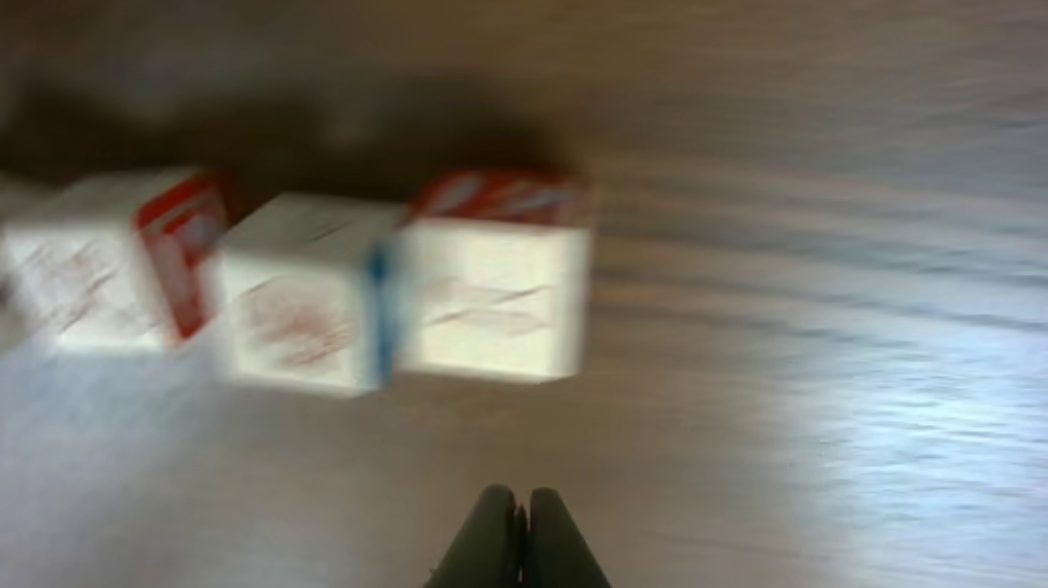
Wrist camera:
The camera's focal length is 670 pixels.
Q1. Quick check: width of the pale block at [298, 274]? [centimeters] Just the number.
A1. 3.3

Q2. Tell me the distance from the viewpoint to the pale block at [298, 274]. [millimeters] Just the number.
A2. 123

